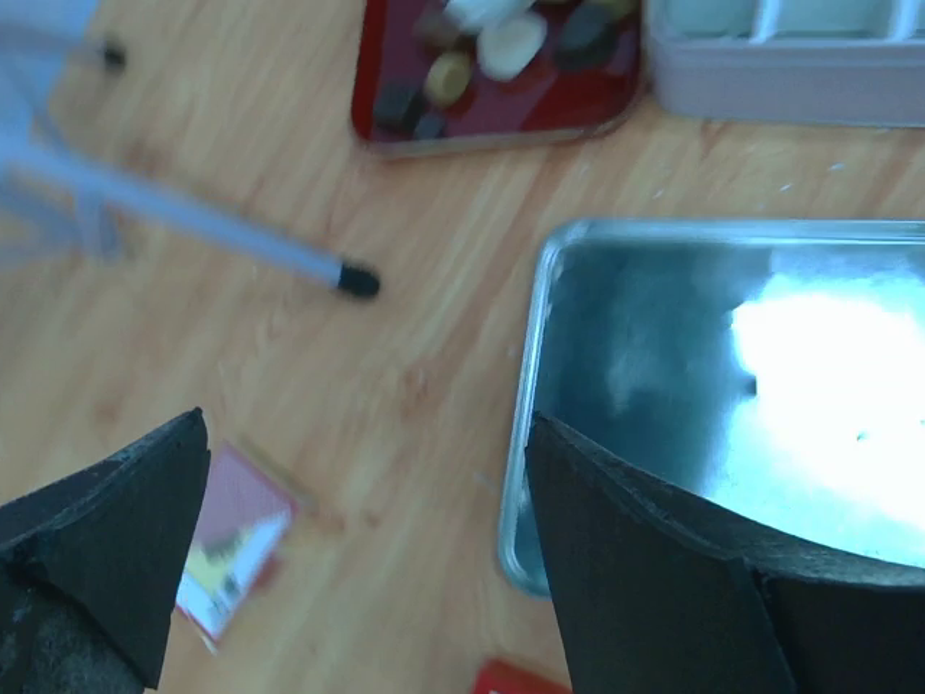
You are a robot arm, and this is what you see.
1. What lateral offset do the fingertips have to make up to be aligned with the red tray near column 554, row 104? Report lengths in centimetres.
10.0 centimetres to the right
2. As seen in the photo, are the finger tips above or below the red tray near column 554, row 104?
below
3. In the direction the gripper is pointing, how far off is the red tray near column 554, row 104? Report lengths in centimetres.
24.2 centimetres
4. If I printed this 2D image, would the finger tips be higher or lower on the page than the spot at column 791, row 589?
higher
